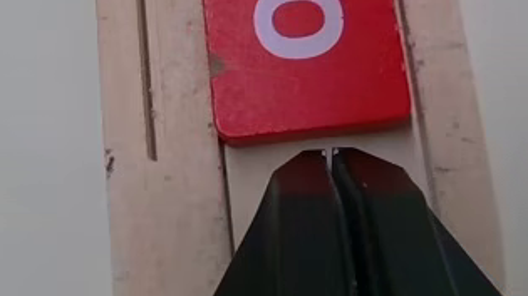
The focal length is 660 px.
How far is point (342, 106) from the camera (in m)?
0.10
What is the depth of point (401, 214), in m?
0.08
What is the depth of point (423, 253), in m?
0.07
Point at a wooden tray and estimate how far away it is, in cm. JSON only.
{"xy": [183, 193], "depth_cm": 10.3}
